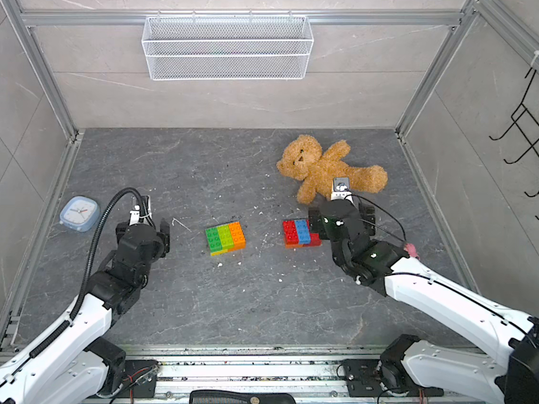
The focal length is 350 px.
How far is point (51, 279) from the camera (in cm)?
89.8
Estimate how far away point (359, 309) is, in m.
0.849
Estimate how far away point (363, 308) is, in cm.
85.0
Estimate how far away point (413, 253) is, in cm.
91.7
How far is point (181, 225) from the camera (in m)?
0.990
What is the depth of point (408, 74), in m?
1.098
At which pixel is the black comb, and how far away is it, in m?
(201, 398), 0.723 m
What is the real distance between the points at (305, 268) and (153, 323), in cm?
40.6
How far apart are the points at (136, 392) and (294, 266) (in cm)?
46.3
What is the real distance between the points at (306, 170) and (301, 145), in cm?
8.2
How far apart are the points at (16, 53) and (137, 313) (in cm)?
77.0
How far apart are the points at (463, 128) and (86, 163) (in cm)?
115.4
